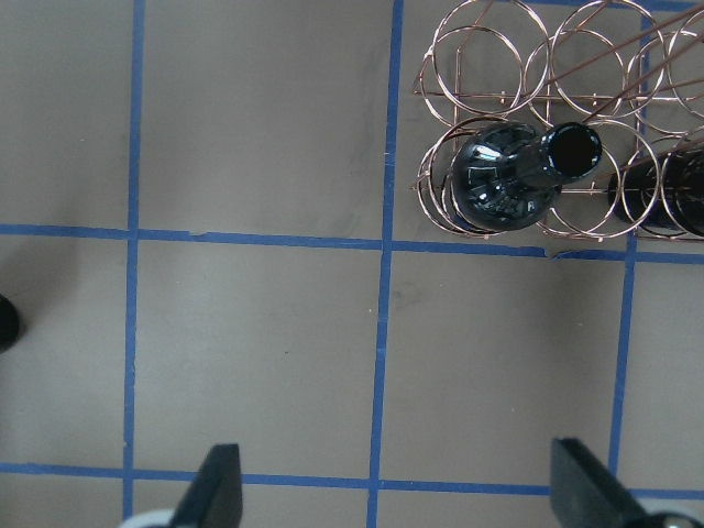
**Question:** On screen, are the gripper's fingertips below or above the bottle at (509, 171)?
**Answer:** below

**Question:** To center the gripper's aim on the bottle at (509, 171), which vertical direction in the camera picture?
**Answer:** up

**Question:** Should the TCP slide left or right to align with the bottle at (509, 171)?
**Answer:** right

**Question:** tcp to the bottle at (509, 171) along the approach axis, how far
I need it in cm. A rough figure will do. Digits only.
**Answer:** 14

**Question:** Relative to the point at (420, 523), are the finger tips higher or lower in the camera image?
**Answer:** higher

